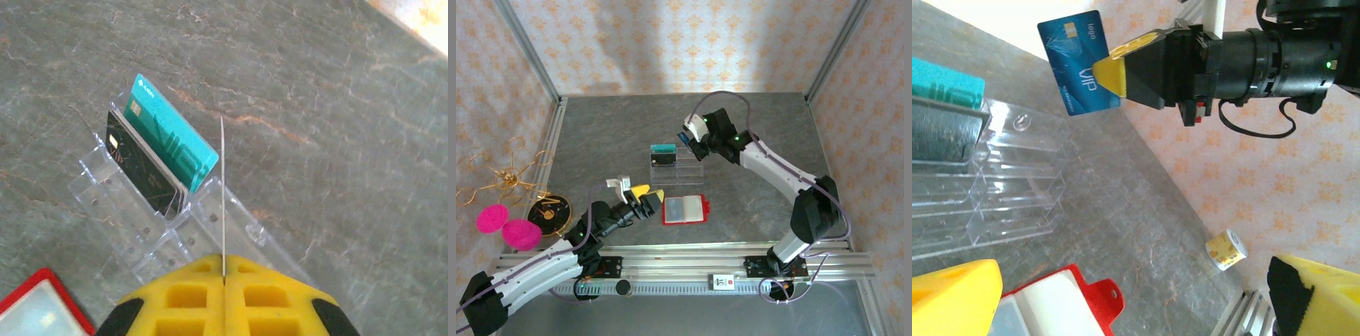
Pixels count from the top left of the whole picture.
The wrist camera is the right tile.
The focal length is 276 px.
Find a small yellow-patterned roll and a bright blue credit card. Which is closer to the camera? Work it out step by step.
Small yellow-patterned roll: at (1226, 250), depth: about 61.4 cm
Bright blue credit card: at (1078, 63), depth: about 24.2 cm
Compare the depths: 24.2 < 61.4
Closer to the camera: bright blue credit card
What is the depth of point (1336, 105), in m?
0.645
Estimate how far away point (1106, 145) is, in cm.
62.7
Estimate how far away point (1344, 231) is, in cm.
62.1
